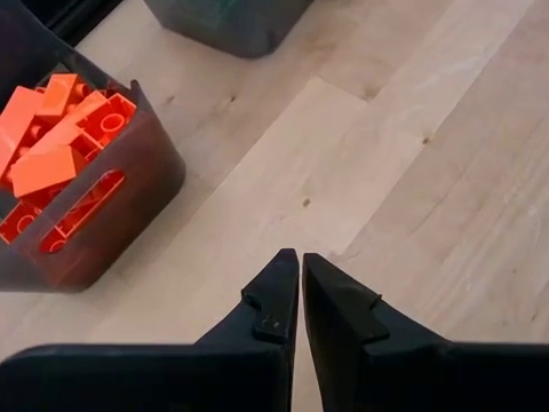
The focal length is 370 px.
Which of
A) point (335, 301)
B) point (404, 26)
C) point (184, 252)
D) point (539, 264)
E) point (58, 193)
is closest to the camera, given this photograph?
point (335, 301)

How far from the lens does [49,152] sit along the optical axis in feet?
0.62

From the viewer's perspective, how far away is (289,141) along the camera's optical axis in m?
0.26

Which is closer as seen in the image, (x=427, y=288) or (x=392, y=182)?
(x=427, y=288)

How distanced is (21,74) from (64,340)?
221 mm

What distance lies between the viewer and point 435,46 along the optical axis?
0.857 feet

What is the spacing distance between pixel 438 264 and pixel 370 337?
0.541 feet

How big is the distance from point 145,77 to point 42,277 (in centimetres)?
17.9

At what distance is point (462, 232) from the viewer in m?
0.21

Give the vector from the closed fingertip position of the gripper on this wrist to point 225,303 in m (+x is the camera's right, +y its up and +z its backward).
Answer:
(-0.037, -0.038, -0.112)

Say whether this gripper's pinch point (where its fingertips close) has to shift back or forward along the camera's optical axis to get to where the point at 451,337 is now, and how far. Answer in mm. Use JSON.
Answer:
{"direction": "forward", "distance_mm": 83}

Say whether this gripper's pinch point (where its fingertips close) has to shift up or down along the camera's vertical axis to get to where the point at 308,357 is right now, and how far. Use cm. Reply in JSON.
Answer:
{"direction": "down", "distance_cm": 6.2}

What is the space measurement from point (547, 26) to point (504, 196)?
0.13 m

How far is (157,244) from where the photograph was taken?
0.24 meters

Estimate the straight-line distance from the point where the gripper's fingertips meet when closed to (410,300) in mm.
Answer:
119

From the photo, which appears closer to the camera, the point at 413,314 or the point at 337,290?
the point at 337,290

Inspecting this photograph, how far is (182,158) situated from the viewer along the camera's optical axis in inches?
10.48

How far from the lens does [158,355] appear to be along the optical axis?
34mm

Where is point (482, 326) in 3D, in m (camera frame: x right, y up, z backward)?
(0.107, -0.062, -0.192)

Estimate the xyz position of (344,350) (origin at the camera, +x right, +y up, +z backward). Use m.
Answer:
(0.013, -0.026, -0.067)

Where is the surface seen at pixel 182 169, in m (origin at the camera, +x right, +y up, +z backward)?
(-0.064, 0.025, -0.254)

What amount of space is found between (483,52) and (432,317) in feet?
0.59

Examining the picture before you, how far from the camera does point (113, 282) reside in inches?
9.48

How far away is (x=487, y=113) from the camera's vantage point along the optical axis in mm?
235

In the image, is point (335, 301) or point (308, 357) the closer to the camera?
point (335, 301)

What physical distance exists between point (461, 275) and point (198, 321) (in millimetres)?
152

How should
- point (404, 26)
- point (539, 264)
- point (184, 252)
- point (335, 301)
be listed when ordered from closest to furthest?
point (335, 301) < point (539, 264) < point (184, 252) < point (404, 26)
